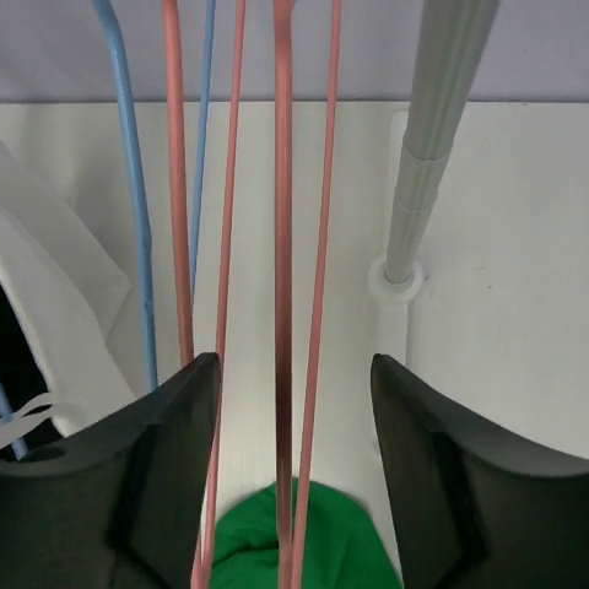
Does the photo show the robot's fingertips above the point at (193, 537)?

Yes.

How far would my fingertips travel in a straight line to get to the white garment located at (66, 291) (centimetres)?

25.8 cm.

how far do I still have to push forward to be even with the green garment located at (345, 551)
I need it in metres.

0.031 m.

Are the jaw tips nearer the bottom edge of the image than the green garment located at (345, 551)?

No.

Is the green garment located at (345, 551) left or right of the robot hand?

Right.

